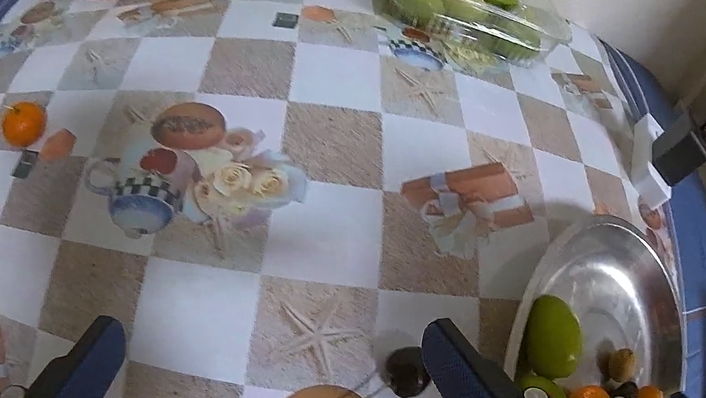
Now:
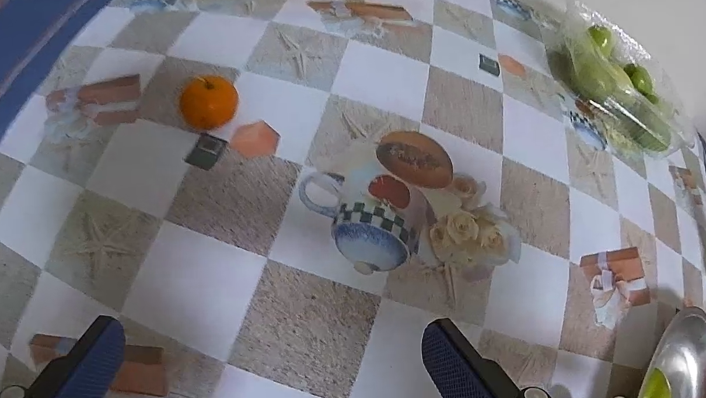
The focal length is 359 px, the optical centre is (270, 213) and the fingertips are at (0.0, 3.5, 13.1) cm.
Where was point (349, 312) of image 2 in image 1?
[122, 273]
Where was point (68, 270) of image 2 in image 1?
out of view
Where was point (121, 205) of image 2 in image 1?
out of view
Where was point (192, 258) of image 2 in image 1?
[14, 250]
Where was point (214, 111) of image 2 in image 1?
[23, 131]
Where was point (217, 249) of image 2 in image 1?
[29, 239]
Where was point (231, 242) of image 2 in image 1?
[38, 231]
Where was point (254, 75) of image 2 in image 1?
[63, 92]
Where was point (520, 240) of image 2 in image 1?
[306, 179]
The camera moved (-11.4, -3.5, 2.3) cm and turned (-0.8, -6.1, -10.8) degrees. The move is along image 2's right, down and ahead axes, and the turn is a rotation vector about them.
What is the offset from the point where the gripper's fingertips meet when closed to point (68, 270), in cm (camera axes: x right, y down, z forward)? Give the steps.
Match in image 1: out of view, so can't triangulate
Estimated depth: about 19.8 cm
Right of the camera: about -12.7 cm
Down from the camera: about 3.6 cm
Offset = (right, down, depth) - fingertips = (-12.7, 3.6, 19.8) - (0.0, 3.5, 13.1) = (-12.7, 0.1, 6.7) cm
Between the fingers? no
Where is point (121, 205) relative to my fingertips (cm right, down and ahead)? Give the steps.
Match in image 1: out of view, so can't triangulate
Estimated depth: about 21.4 cm
Right of the camera: about -9.4 cm
Down from the camera: about -0.5 cm
Offset = (right, down, depth) - fingertips = (-9.4, -0.5, 21.4) - (0.0, 3.5, 13.1) = (-9.4, -4.0, 8.3) cm
Between the fingers? no
